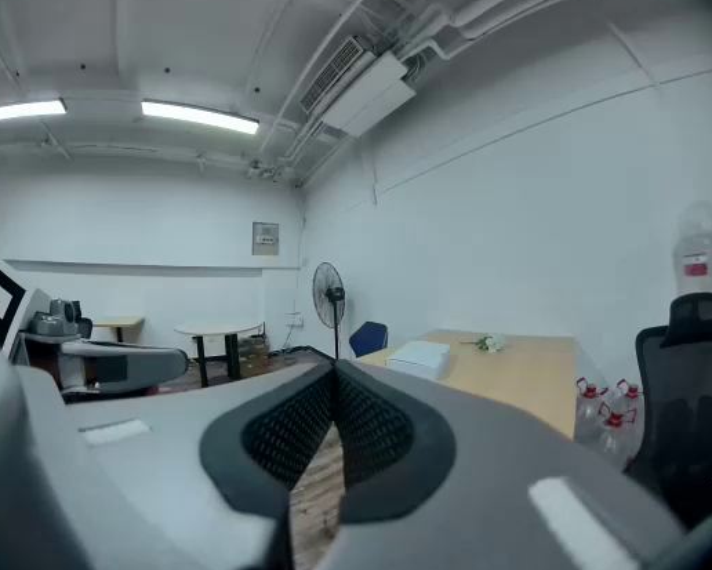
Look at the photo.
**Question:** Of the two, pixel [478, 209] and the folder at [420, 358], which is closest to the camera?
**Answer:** Closer: the folder at [420, 358]

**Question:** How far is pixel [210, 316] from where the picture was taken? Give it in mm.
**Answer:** It's 2626 mm away.

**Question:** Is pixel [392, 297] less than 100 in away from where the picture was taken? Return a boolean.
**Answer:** True

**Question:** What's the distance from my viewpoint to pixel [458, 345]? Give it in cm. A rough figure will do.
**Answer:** Around 123 cm.

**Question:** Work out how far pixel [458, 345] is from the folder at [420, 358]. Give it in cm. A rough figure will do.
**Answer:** approx 44 cm

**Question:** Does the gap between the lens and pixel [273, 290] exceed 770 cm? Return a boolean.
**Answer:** False

